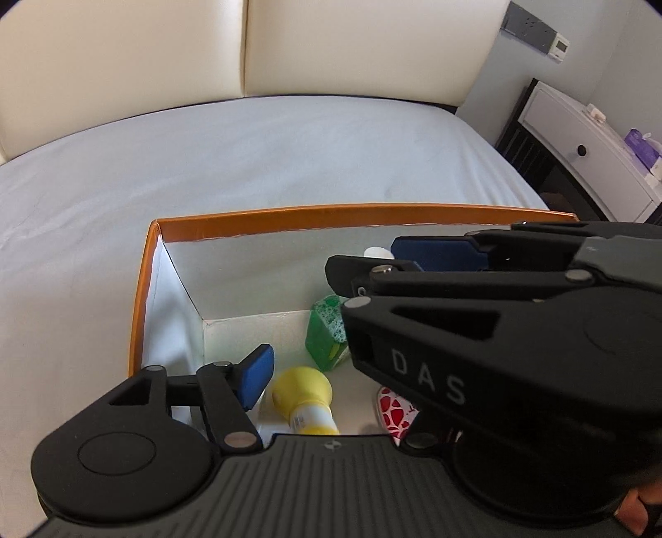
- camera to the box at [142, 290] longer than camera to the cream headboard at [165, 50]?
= No.
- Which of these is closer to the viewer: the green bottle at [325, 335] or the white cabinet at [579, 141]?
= green bottle
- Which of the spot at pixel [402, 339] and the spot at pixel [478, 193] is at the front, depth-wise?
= spot at pixel [402, 339]
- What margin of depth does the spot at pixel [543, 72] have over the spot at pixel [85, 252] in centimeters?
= 35.8
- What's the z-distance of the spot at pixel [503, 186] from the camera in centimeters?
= 41.1
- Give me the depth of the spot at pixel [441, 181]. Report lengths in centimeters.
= 38.2
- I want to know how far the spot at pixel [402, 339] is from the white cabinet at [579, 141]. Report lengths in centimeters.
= 83.7
